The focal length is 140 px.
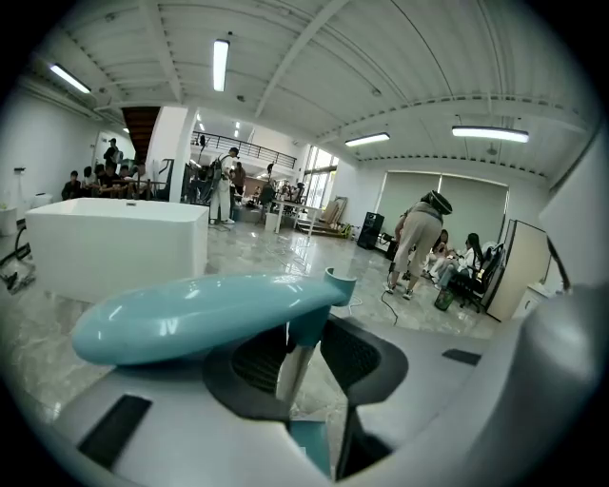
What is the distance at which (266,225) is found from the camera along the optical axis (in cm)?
336.6

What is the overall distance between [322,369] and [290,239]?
2.617m

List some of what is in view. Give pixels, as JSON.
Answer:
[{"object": "handle", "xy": [200, 315]}]

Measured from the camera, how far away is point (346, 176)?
5286 millimetres

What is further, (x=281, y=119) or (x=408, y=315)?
(x=281, y=119)

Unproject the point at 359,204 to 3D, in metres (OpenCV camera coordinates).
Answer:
(1.967, -1.350, 4.849)

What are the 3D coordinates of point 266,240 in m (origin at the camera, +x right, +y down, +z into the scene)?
(-0.693, -0.048, 2.631)

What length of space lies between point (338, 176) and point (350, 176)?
693 millimetres

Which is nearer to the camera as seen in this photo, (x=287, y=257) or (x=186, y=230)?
(x=186, y=230)

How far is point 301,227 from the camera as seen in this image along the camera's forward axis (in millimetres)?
4270

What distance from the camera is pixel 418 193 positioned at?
10.678ft

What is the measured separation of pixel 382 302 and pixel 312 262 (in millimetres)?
1094

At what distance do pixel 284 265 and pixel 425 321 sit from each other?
5.767ft

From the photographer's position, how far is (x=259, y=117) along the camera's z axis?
9.377 feet

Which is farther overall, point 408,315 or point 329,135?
point 329,135

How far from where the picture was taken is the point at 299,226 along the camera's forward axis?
4.329 m

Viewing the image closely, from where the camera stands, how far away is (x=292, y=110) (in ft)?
8.638

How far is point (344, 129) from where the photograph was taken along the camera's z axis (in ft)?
9.515
